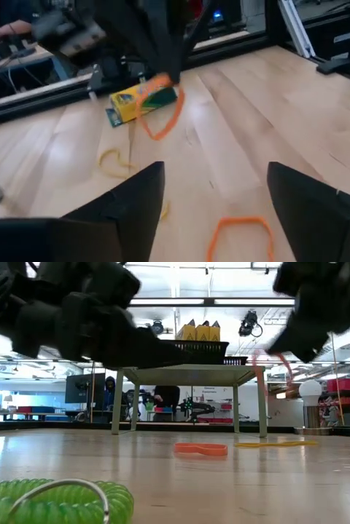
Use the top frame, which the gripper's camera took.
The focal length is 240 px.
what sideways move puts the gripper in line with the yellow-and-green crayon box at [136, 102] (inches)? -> 4.2 inches to the left
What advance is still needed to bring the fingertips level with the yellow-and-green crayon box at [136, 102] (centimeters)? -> 27.0 centimeters
